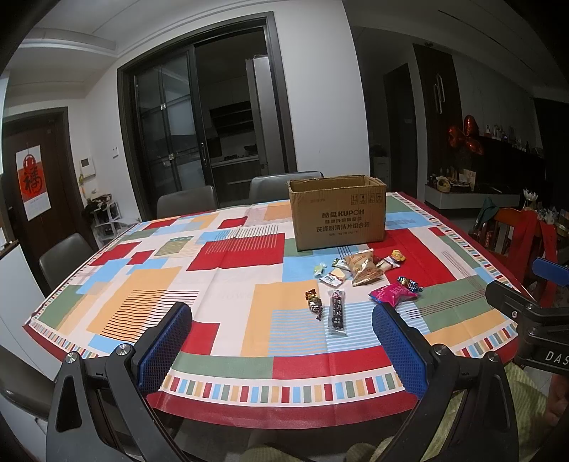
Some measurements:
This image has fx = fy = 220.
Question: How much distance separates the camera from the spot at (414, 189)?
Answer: 2.740 m

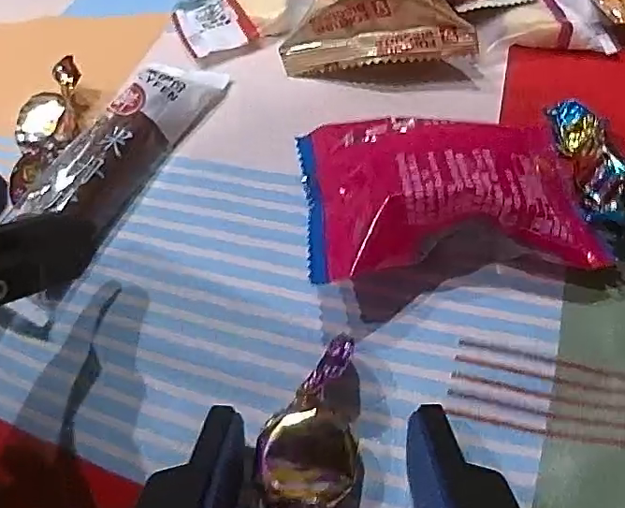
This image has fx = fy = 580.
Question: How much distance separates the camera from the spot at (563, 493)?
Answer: 0.114 m

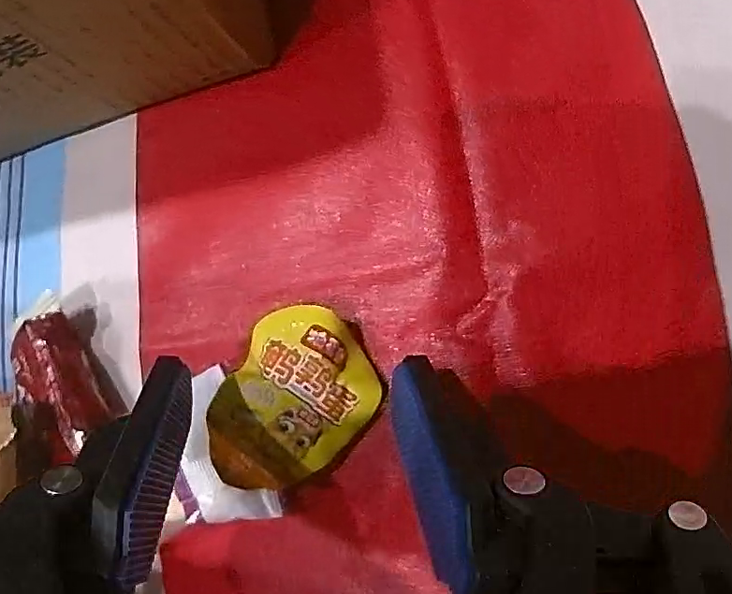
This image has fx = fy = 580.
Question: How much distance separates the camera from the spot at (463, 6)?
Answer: 0.149 m

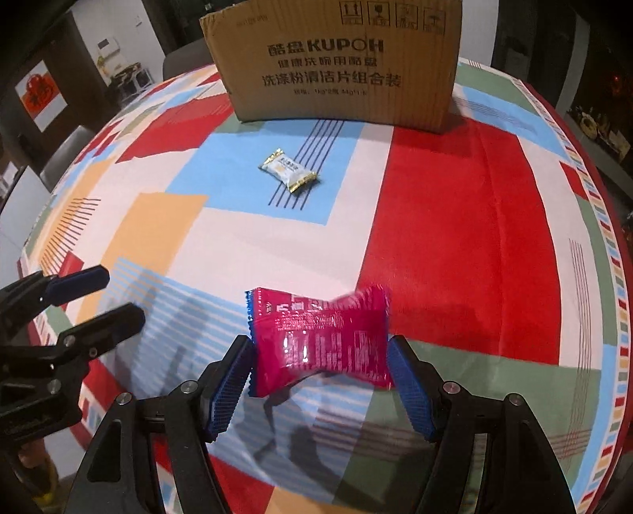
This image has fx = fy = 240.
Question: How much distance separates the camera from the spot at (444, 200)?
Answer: 0.162 m

